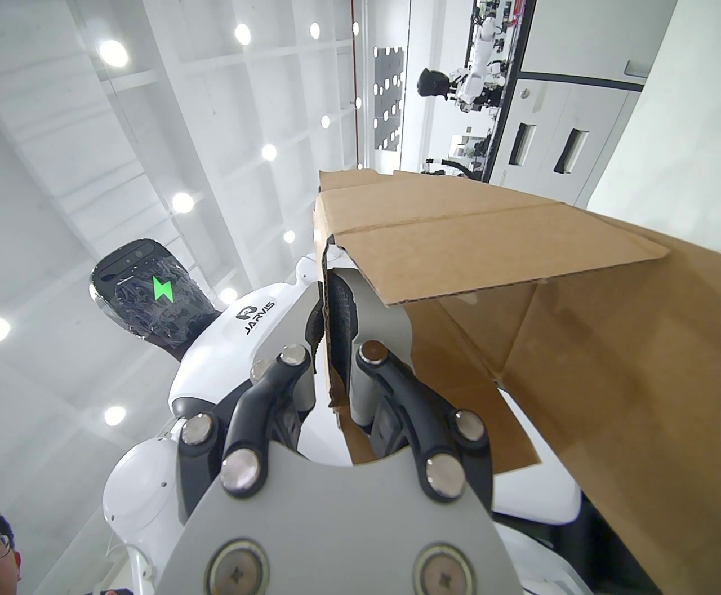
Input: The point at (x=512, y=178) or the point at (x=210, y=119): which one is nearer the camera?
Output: point at (x=512, y=178)
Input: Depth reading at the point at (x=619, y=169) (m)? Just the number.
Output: 0.44
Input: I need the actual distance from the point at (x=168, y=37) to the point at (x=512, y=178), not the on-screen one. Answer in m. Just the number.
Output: 3.84
